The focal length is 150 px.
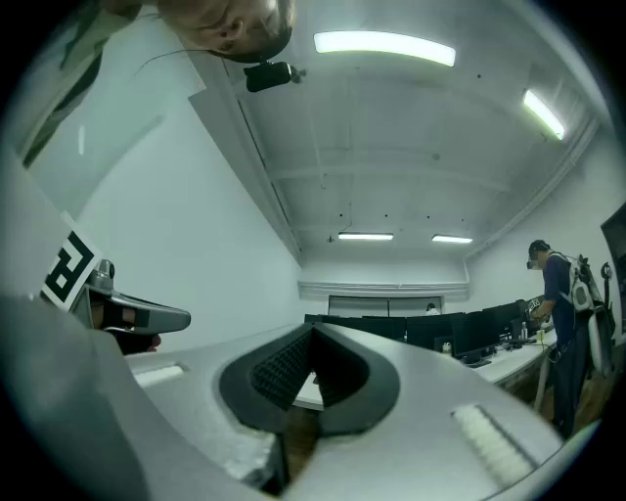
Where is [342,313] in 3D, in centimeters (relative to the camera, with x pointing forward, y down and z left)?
(410.3, 184.9, -85.5)

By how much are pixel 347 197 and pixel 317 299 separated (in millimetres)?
2929

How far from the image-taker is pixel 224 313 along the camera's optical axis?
1.302 metres

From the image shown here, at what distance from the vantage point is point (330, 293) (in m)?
4.161

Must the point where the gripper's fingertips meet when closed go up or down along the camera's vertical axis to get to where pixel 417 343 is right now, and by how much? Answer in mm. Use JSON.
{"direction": "down", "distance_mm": 880}

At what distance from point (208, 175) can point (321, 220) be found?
284.1cm

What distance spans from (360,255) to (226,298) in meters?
3.777

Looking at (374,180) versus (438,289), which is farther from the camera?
(438,289)

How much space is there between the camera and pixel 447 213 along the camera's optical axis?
2759 mm

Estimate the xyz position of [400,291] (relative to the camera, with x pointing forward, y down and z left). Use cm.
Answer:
(367.4, 111.9, -239.9)

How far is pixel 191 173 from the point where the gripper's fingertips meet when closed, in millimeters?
1462

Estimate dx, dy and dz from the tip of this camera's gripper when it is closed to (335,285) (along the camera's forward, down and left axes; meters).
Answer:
(3.852, 0.894, -0.590)

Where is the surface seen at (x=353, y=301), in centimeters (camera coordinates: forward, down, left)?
(418.9, 152.6, -118.7)

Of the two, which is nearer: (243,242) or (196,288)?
(196,288)

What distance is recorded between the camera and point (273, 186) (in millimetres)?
2735

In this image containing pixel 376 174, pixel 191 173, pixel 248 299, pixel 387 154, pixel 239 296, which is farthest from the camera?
pixel 376 174

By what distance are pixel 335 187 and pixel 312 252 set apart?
7.746 feet

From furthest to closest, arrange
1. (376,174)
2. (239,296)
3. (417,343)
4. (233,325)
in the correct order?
1. (376,174)
2. (239,296)
3. (233,325)
4. (417,343)

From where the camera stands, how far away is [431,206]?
2.728m

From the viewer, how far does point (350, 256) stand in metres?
4.375

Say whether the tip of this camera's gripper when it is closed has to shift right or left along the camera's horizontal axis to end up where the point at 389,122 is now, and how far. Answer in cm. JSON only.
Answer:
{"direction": "right", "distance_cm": 111.3}

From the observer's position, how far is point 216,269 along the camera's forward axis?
49.44 inches

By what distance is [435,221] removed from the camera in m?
3.051

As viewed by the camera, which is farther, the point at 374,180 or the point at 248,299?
the point at 374,180

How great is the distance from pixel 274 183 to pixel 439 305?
567.0 centimetres

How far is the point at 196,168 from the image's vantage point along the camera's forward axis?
3.179ft

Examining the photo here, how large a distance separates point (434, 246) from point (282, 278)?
176.30 inches
